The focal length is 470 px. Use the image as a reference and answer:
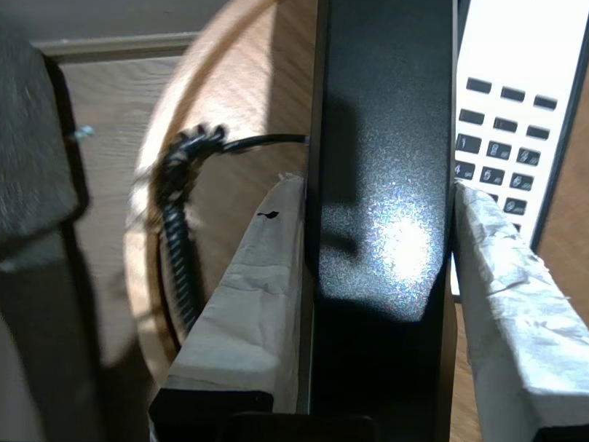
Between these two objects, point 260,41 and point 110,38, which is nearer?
point 260,41

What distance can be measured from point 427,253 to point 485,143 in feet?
0.666

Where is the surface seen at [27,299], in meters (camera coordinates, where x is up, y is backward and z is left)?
(-0.098, -0.626, 0.331)

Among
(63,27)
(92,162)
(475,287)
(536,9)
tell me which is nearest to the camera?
(475,287)

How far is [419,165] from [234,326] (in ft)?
0.169

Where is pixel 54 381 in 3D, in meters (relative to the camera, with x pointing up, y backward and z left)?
(-0.206, -0.639, 0.304)

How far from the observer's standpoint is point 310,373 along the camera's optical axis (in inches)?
3.78

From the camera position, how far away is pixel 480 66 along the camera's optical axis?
26.8cm

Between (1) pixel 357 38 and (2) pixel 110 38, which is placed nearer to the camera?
(1) pixel 357 38

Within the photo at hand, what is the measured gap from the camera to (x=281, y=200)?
99 mm

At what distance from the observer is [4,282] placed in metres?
0.574

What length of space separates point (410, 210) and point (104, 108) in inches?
31.98

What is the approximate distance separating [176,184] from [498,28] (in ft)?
0.687

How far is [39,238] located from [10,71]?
0.762ft

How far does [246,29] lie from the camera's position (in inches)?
11.57

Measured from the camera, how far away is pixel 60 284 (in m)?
0.751

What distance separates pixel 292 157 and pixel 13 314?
17.64 inches

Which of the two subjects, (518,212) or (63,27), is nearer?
(518,212)

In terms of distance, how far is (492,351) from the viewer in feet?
0.229

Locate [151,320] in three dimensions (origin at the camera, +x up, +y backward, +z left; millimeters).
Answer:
(-59, -292, 83)

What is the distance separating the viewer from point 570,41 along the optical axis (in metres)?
0.268

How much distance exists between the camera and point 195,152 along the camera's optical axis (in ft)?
0.951

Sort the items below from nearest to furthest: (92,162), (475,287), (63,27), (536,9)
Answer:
(475,287) → (536,9) → (63,27) → (92,162)
